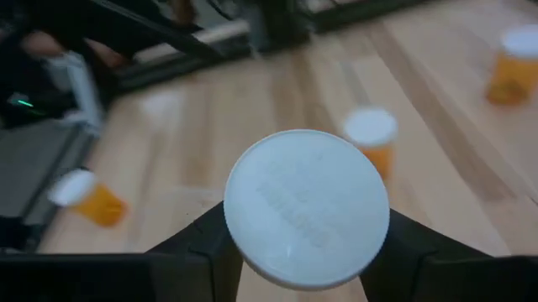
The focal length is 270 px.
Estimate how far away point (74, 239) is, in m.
0.34
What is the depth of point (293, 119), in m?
0.37
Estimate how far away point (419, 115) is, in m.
0.32
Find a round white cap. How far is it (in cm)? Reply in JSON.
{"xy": [371, 126], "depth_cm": 24.0}
